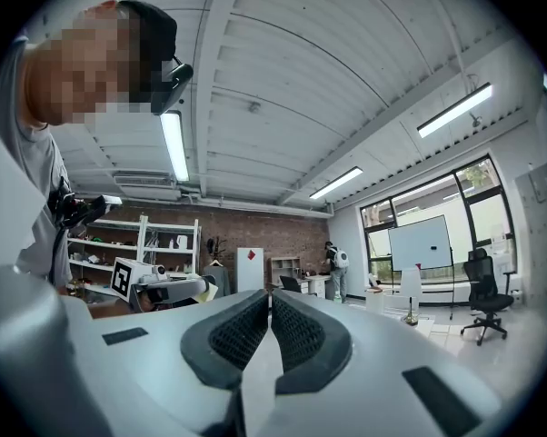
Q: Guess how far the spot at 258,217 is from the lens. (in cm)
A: 358.5 cm
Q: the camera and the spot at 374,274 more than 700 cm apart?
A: No
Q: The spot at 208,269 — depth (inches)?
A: 88.3 in
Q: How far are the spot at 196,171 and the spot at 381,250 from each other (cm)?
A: 478.9 cm
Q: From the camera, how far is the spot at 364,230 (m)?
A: 3.557 m
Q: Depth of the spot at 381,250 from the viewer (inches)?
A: 123.4 in
